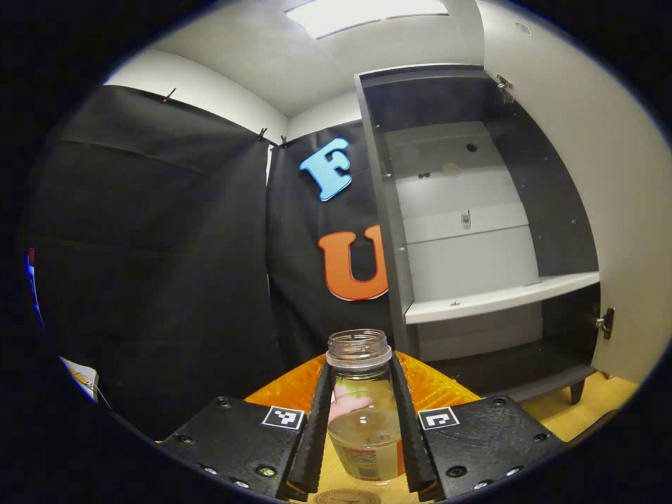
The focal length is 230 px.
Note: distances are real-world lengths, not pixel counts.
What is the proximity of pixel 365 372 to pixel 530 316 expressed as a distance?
1.699ft

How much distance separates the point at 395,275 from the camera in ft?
0.866

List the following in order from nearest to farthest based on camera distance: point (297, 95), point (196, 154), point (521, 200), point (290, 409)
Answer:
1. point (290, 409)
2. point (521, 200)
3. point (196, 154)
4. point (297, 95)

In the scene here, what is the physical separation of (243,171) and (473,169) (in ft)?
2.978

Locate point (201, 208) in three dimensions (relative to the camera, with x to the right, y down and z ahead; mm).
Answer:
(-522, -186, 734)

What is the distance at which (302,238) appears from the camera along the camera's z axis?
2.860 ft

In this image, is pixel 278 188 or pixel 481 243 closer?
pixel 481 243

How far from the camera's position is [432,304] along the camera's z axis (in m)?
0.314

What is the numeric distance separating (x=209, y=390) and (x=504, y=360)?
921 millimetres

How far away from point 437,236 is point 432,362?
1.129 ft

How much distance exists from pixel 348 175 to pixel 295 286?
0.544 m

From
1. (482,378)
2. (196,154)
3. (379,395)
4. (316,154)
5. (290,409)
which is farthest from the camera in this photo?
(316,154)

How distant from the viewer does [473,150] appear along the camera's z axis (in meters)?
0.482

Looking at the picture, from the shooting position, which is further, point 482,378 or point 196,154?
point 196,154

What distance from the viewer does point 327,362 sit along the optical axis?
11.4 cm

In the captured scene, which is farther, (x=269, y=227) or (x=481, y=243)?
(x=269, y=227)

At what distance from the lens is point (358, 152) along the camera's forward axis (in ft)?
2.891

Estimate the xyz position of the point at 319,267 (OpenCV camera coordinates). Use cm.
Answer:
(-6.1, 6.5, 81.5)

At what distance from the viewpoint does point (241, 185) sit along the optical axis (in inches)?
34.76

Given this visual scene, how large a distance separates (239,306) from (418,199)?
725 millimetres

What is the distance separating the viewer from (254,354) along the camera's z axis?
73.4 cm

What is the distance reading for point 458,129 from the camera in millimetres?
508

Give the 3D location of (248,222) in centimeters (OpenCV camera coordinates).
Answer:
(-36.4, -13.5, 87.6)
